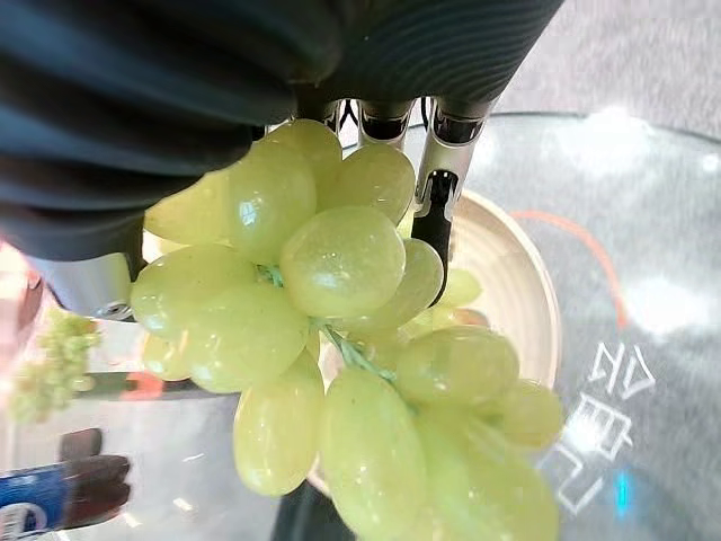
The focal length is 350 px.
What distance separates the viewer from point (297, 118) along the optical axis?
0.332 feet

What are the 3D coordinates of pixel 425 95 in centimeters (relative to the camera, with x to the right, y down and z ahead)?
(1.7, -4.2, 7.7)

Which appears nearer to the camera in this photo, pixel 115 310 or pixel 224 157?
pixel 224 157

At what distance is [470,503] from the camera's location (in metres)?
0.07

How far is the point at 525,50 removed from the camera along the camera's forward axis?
7.3 cm

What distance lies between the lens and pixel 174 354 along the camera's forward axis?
0.09 meters

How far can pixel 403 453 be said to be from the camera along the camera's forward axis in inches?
3.02

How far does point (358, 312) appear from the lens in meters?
0.08

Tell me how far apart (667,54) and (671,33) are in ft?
0.12

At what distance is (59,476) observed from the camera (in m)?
0.35

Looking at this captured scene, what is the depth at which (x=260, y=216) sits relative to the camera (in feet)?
0.27

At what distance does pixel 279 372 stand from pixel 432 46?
75 mm

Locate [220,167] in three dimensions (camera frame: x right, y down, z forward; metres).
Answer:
(-0.021, -0.021, 0.061)

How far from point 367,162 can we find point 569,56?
700 mm

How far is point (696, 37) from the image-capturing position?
0.50 metres

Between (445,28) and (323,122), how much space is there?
0.06 m

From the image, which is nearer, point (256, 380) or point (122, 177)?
point (122, 177)

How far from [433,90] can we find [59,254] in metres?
0.08

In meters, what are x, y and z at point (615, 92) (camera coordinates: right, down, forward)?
(0.410, -0.300, 0.543)

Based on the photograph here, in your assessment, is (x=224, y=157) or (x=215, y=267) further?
(x=215, y=267)

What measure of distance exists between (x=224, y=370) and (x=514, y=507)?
0.210 feet
